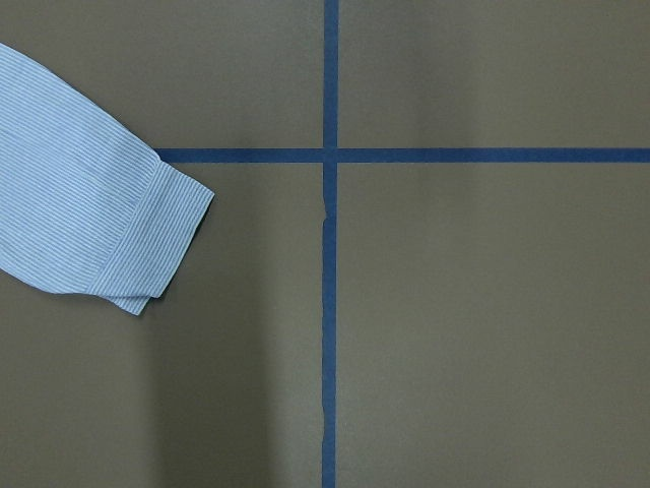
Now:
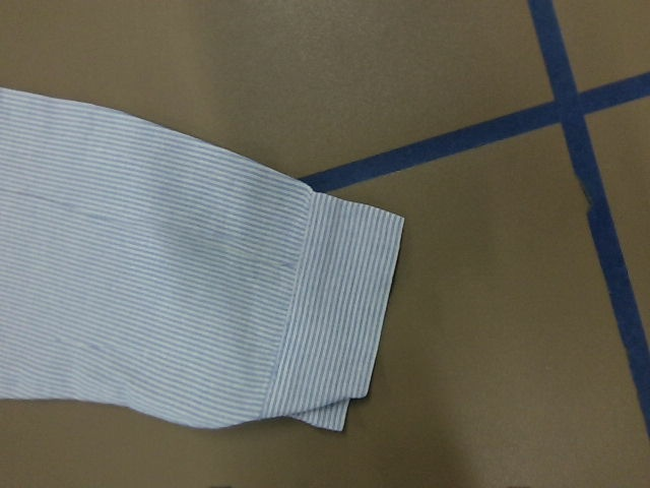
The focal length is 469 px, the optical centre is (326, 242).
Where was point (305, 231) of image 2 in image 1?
[148, 183]
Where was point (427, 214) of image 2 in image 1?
[229, 195]
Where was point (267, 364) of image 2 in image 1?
[99, 261]
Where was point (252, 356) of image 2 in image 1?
[91, 254]
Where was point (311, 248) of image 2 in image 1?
[149, 195]
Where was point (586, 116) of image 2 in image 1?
[338, 163]
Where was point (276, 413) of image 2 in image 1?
[96, 292]
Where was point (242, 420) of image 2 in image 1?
[72, 291]
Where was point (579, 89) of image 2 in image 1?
[338, 146]
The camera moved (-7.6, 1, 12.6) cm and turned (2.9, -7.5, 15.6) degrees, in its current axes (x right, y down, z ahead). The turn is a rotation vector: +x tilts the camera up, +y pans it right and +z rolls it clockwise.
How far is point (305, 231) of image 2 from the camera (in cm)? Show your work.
Match in image 1: (148, 183)
Lens distortion: small
With the camera's turn undone = (148, 183) rotated by (-2.9, 7.5, -15.6) degrees = (209, 248)
Disparity in x = 209 - 305 = -96 px
Pixels from centre = 209 - 326 = -117 px
Depth = (focal length * move right - pixels from centre * move ahead) / disparity = (469 * (-7.6) - (-117) * 12.6) / (-96) = (-3564.4 - (-1474.2)) / (-96) = -2090.2 / (-96) = 21.8 cm
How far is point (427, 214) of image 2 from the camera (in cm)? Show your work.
Match in image 1: (229, 195)
Lens distortion: small
With the camera's turn undone = (229, 195) rotated by (-2.9, 7.5, -15.6) degrees = (285, 238)
Disparity in x = 285 - 427 = -142 px
Pixels from centre = 285 - 326 = -41 px
Depth = (focal length * move right - pixels from centre * move ahead) / disparity = (469 * (-7.6) - (-41) * 12.6) / (-142) = (-3564.4 - (-516.6)) / (-142) = -3047.8 / (-142) = 21.5 cm
